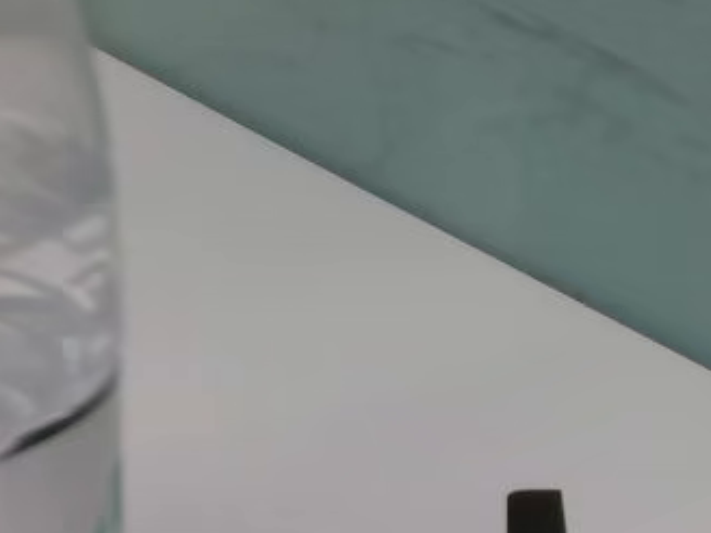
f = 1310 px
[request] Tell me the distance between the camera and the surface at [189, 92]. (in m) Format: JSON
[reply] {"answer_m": 0.787}
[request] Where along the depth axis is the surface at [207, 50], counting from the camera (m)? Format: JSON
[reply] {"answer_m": 0.759}
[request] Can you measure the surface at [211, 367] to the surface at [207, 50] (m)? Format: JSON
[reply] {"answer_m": 0.340}
